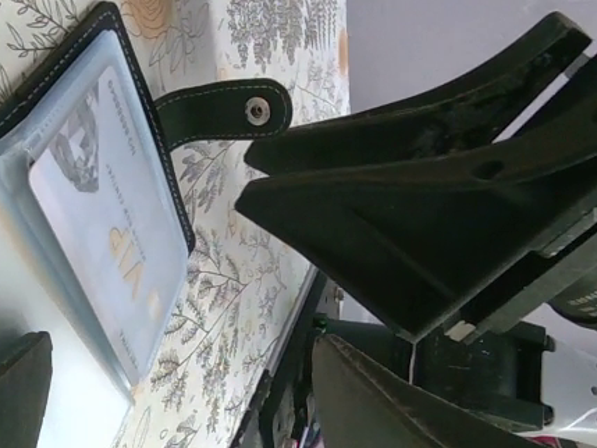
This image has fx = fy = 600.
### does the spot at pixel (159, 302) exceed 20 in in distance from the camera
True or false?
False

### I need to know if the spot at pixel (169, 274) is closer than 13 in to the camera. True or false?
True

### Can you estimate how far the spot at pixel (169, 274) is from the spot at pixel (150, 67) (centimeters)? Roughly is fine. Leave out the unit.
8

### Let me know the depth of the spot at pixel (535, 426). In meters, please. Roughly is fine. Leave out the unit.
0.38

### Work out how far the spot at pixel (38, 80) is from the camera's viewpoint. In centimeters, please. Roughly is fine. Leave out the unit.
15

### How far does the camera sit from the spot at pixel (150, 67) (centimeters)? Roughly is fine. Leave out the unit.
22

